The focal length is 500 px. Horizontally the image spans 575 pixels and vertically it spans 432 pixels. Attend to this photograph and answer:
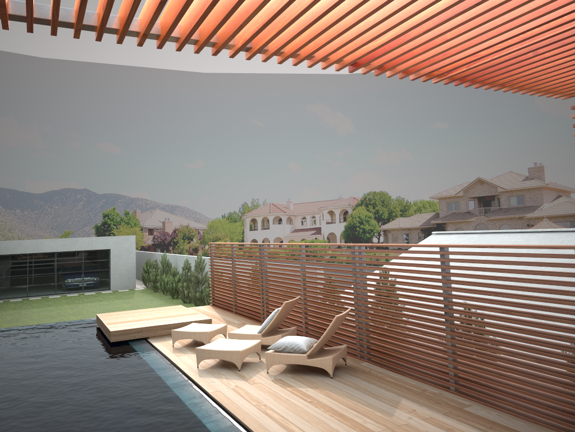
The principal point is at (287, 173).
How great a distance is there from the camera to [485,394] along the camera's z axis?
5458mm

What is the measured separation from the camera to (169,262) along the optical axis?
892 inches

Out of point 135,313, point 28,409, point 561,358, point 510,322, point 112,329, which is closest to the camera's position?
point 561,358

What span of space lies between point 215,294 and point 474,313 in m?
9.02

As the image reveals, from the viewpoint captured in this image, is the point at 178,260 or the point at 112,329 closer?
the point at 112,329

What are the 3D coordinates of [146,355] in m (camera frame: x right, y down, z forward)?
(-2.39, 3.07, 8.42)

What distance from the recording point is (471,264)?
14.2m

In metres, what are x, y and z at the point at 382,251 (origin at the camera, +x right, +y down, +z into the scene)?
(1.35, 1.09, 7.06)

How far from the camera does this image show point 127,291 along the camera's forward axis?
25.1m

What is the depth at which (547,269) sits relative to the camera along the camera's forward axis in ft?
39.5

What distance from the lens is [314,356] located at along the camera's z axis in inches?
275

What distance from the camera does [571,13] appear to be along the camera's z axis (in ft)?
8.69

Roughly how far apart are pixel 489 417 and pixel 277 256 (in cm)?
558

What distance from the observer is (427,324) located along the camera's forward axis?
252 inches

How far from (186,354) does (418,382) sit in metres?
3.95

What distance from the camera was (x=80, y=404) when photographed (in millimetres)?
6076

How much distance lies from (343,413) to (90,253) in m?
22.9

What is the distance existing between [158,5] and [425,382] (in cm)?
570

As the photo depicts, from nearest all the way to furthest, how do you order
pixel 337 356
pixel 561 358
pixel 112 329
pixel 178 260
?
pixel 561 358
pixel 337 356
pixel 112 329
pixel 178 260

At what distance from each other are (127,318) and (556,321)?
8.82 metres

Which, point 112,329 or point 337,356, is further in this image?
point 112,329

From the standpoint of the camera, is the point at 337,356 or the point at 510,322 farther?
the point at 337,356

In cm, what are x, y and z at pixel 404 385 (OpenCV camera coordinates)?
(147, 265, 625)
